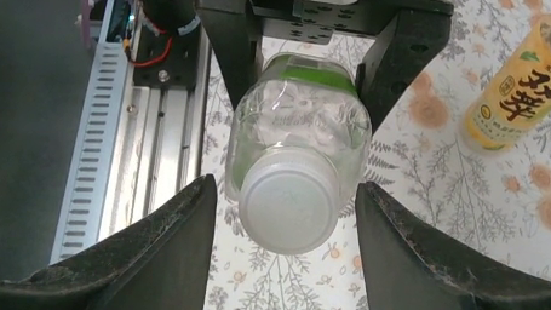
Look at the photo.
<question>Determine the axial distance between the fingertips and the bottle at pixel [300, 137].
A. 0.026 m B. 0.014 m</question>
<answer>A</answer>
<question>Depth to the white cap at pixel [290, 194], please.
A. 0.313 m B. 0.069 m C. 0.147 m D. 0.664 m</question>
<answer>C</answer>
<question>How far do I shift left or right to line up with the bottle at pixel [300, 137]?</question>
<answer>0.005 m to the right</answer>
